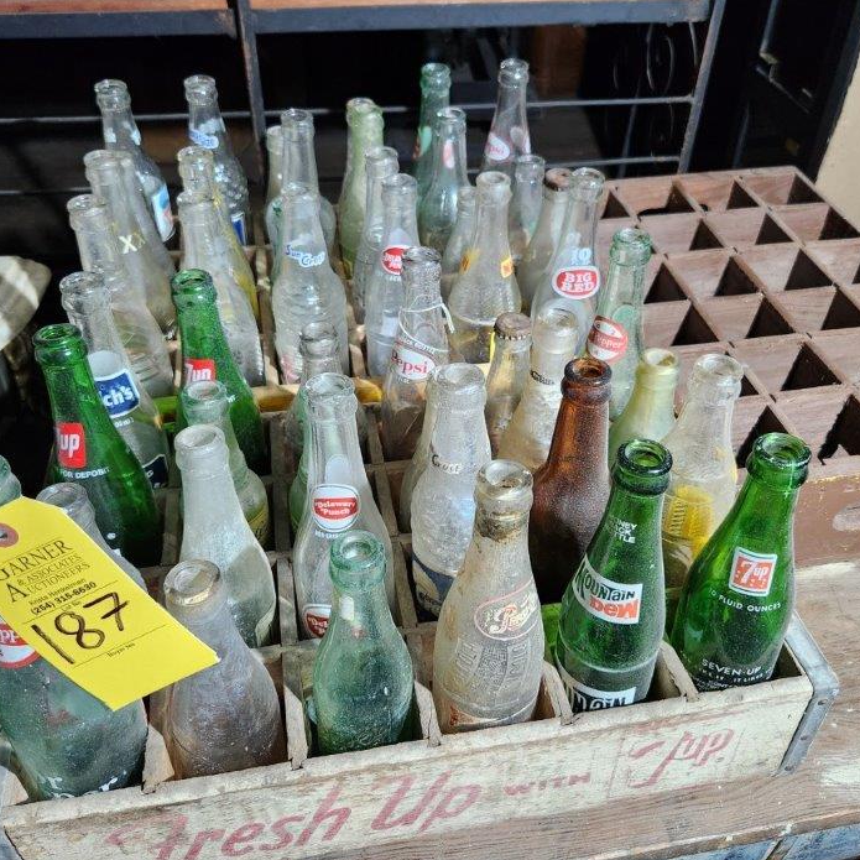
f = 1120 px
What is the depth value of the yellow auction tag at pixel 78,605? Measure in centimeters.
Around 59.0 centimeters
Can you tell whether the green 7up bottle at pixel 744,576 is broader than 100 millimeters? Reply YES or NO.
NO
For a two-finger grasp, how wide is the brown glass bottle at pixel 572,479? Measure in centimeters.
Around 5.2 centimeters
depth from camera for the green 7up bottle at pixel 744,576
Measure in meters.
Around 0.721 meters
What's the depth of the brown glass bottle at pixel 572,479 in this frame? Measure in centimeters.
Around 77.4 centimeters
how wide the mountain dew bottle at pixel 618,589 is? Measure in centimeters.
Around 5.9 centimeters
